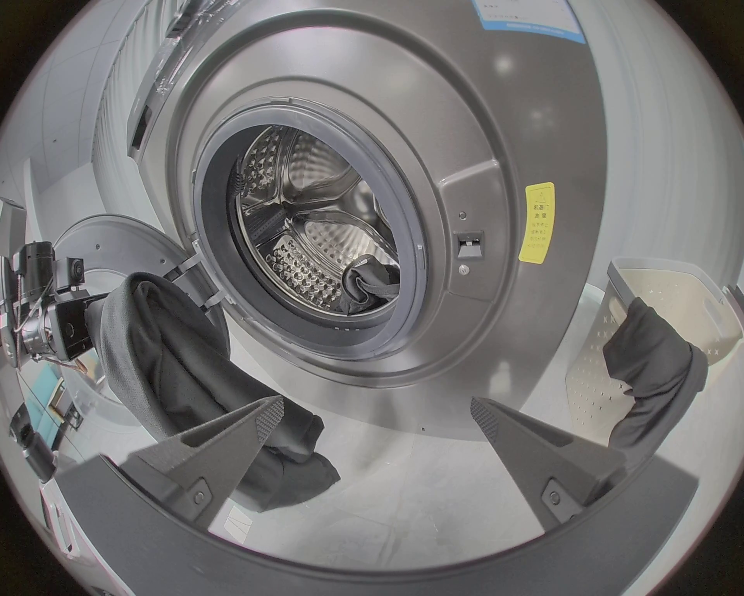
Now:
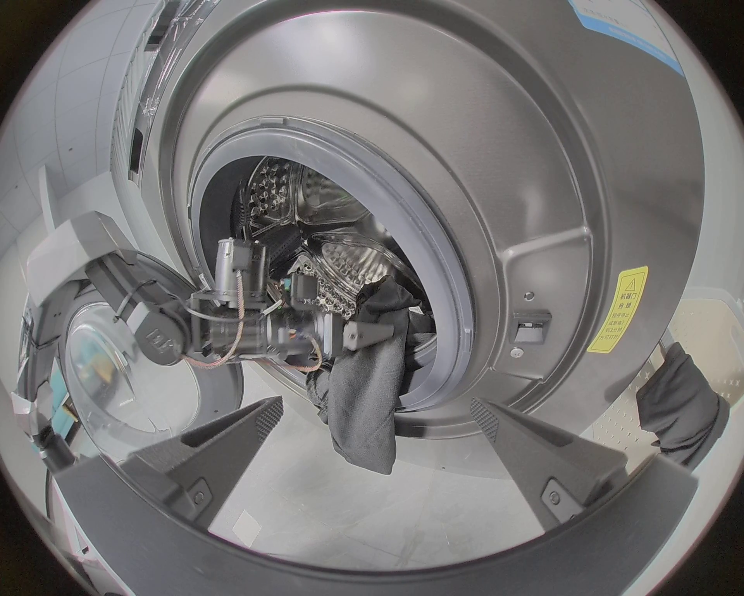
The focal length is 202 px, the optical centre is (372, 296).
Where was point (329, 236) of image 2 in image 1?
[313, 214]
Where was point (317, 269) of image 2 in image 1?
[300, 247]
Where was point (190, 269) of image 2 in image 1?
[183, 237]
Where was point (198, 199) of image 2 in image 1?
[205, 164]
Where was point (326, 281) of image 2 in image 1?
[309, 259]
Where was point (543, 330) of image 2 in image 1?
[480, 246]
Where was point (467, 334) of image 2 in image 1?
[420, 251]
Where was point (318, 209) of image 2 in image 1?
[302, 189]
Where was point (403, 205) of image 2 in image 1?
[368, 154]
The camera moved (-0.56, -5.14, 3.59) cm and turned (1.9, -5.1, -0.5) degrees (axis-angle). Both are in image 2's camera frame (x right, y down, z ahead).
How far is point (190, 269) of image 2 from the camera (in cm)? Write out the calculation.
Match in image 1: (183, 237)
Lens distortion: too large to triangulate
Estimated depth ≈ 25.6 cm
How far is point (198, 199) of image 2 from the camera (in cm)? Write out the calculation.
Match in image 1: (205, 164)
Lens distortion: too large to triangulate
Estimated depth ≈ 14.0 cm
